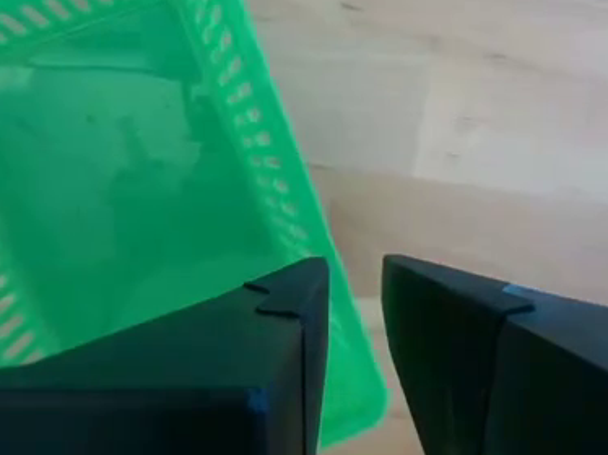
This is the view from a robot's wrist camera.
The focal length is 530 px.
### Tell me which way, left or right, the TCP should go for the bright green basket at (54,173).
left

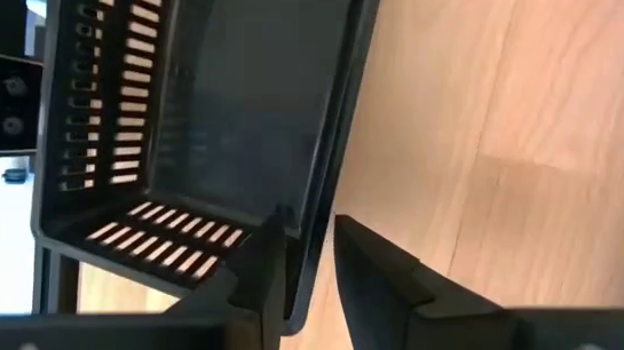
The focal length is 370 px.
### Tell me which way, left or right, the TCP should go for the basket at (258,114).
left

